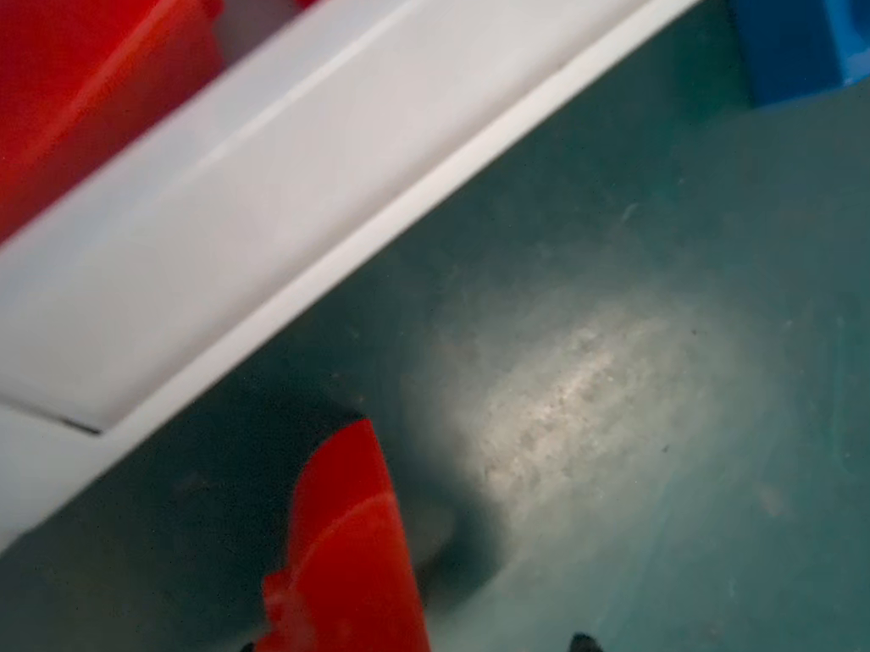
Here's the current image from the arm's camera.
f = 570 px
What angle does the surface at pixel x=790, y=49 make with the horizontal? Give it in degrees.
approximately 82°
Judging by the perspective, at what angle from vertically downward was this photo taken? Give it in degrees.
approximately 17°
